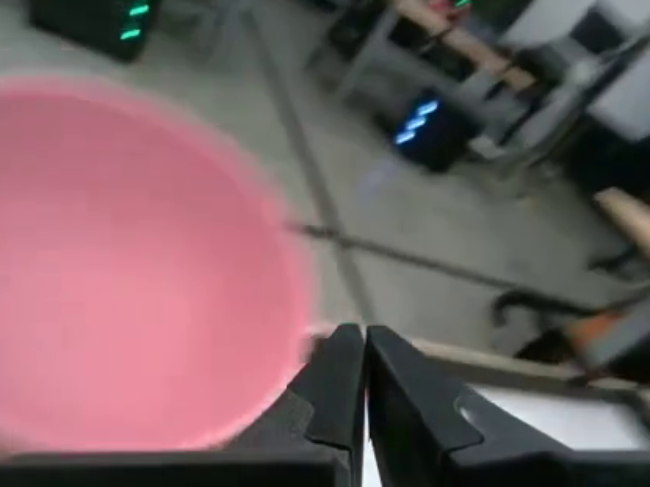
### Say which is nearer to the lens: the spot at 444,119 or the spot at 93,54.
spot at 93,54

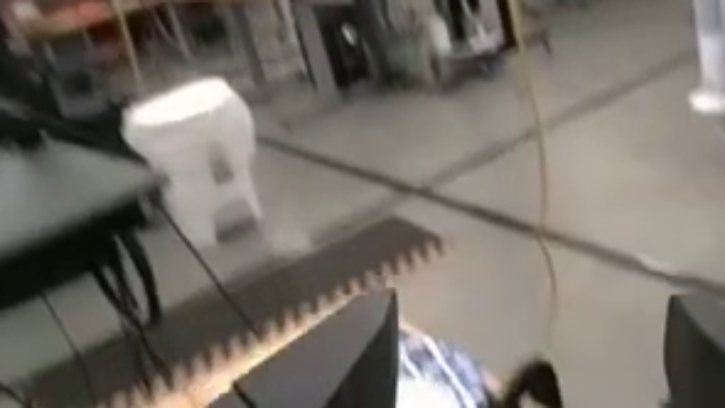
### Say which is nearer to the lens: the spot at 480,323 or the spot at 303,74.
spot at 480,323

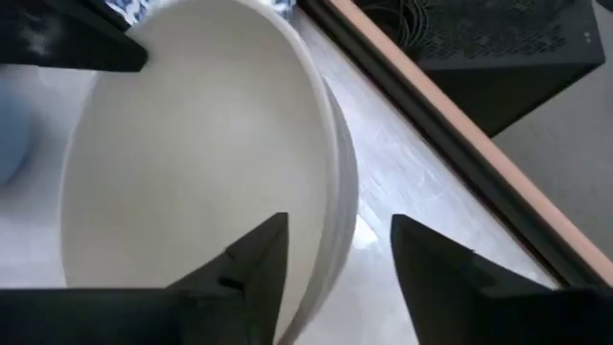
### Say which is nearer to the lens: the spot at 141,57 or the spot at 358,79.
spot at 141,57

